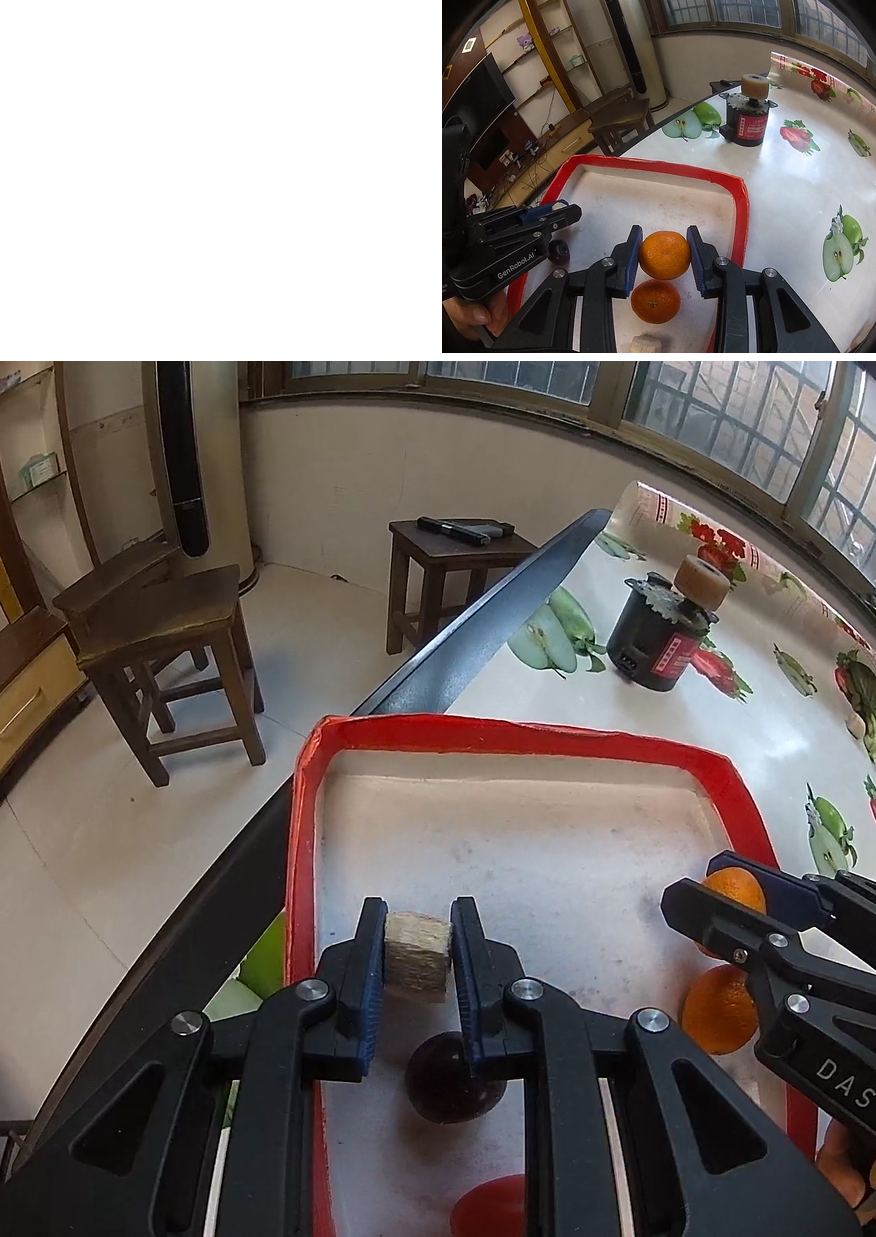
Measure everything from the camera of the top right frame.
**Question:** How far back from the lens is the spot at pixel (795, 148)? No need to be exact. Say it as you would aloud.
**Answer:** eighteen centimetres

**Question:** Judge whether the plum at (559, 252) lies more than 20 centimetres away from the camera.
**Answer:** no

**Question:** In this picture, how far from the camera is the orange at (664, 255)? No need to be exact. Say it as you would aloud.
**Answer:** ten centimetres

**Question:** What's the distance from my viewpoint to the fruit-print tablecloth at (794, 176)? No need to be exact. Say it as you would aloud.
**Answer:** sixteen centimetres

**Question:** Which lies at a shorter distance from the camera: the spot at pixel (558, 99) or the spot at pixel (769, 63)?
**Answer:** the spot at pixel (769, 63)

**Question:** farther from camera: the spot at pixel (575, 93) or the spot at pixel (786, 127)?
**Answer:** the spot at pixel (575, 93)

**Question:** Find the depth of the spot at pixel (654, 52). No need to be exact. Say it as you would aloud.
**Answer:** one hundred thirty-three centimetres

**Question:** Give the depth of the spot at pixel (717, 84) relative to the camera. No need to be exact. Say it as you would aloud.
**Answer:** ninety-four centimetres

